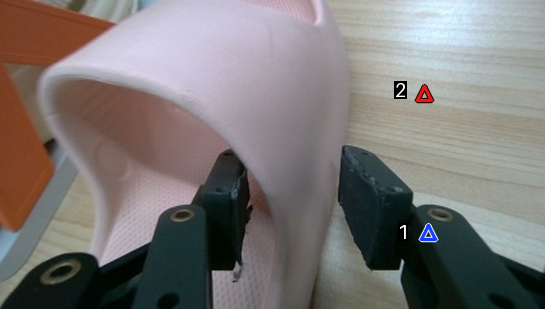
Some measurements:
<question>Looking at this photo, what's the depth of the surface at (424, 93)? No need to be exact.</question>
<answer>about 141 mm</answer>
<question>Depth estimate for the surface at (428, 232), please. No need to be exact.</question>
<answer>about 61 mm</answer>
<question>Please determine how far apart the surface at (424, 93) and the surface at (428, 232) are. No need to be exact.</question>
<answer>about 103 mm</answer>
